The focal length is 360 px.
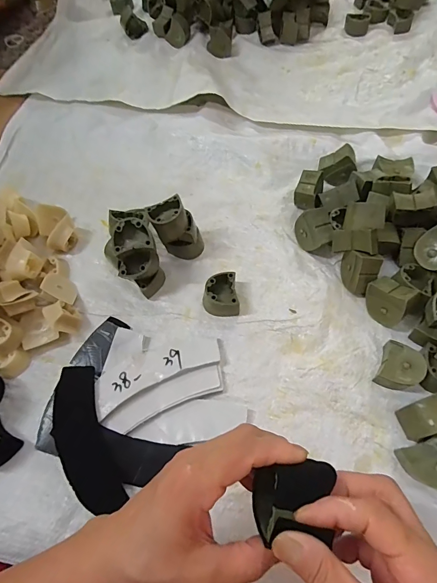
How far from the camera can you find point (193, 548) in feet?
0.670

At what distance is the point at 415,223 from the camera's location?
0.433 metres

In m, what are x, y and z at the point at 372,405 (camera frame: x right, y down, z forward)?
(0.163, 0.121, 0.374)

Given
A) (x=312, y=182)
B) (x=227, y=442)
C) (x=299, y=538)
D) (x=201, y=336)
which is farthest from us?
(x=312, y=182)

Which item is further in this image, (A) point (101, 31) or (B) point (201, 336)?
(A) point (101, 31)

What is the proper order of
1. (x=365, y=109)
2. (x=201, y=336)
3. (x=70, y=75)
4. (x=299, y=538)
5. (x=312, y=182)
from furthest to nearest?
1. (x=70, y=75)
2. (x=365, y=109)
3. (x=312, y=182)
4. (x=201, y=336)
5. (x=299, y=538)

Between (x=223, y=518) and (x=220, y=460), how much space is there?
0.534ft

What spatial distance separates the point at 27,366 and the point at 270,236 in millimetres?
345

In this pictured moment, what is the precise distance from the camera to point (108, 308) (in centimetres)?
45.1

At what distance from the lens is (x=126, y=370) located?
39.4 cm

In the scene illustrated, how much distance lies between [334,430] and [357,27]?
2.473 ft

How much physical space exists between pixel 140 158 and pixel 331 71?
38.9 cm

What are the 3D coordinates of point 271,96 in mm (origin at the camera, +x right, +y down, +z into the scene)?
(93, -341, 627)

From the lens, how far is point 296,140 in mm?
547

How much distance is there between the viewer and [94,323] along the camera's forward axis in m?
0.441

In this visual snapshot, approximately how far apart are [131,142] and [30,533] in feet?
1.718

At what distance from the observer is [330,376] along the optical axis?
0.389 m

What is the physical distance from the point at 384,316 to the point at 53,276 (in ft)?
1.331

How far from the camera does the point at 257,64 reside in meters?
0.665

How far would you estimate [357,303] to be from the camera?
428 millimetres

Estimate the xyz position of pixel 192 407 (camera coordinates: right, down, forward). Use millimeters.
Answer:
(-28, 124, 380)

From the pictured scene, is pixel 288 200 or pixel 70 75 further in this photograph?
pixel 70 75

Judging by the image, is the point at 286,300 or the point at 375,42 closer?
the point at 286,300
